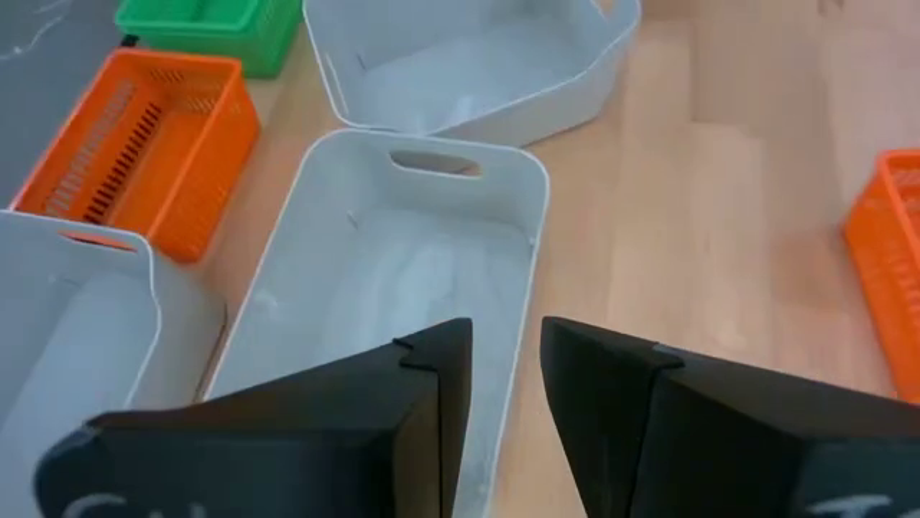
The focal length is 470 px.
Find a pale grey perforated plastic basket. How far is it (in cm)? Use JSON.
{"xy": [400, 252], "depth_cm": 32.6}
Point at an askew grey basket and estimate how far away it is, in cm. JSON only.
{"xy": [486, 71], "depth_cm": 38.7}
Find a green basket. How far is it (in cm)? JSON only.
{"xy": [245, 29], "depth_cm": 36.3}
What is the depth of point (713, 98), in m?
0.35
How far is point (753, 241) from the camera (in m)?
0.30
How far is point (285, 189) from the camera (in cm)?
36.3
